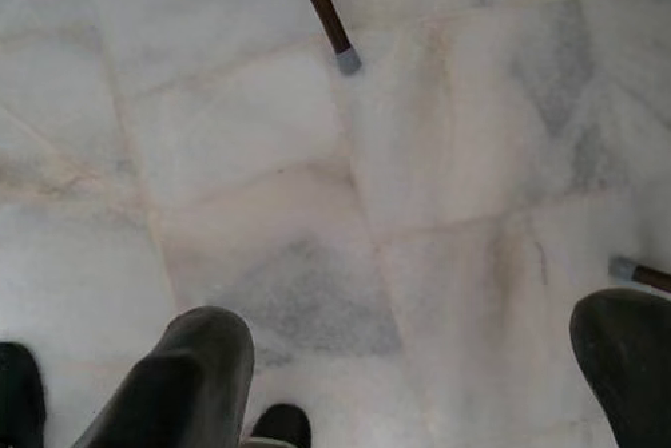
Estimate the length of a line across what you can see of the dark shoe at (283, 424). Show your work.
Physical size ≈ 5.9 cm
Edges: (261, 417), (310, 434)
Apparent size = √((310 − 261)² + (434 − 417)²) = 52 px
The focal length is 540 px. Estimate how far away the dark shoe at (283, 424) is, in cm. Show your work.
Distance = focal length × physical size ÷ apparent size = 540 × 5.9 ÷ 52 = 61.3 cm
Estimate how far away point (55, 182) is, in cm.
65.2
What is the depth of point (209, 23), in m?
0.656
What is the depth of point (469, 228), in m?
0.676
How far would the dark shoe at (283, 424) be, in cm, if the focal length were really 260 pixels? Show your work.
Distance = focal length × physical size ÷ apparent size = 260 × 5.9 ÷ 52 = 29.5 cm
